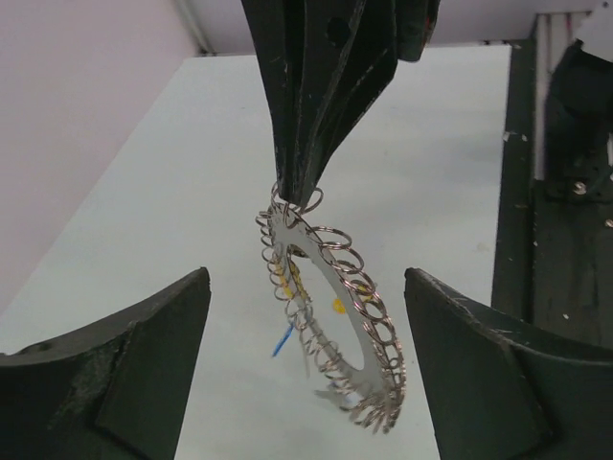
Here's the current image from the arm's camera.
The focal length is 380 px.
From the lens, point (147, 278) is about 56.1cm away.
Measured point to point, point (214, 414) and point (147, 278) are 23.5cm apart.
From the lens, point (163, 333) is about 10.3cm away.
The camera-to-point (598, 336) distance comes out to 37.9cm.
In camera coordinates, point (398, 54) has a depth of 16.7cm.
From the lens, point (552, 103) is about 54.1cm away.
